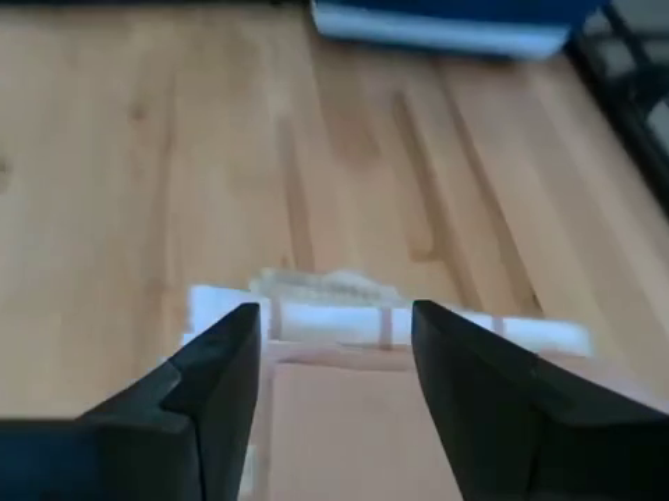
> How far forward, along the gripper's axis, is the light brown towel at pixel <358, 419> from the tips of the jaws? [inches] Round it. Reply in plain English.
3 inches along the approach axis.
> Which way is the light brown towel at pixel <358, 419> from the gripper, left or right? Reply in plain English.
I'd say right.
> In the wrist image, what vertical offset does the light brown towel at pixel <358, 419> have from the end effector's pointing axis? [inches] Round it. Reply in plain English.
That's 4 inches down, gripper frame.
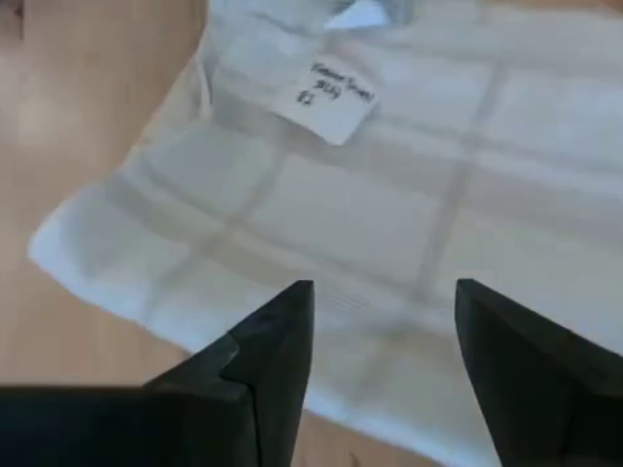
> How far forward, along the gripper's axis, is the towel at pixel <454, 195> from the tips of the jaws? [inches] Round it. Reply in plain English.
4 inches along the approach axis.
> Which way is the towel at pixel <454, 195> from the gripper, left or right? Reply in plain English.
I'd say right.
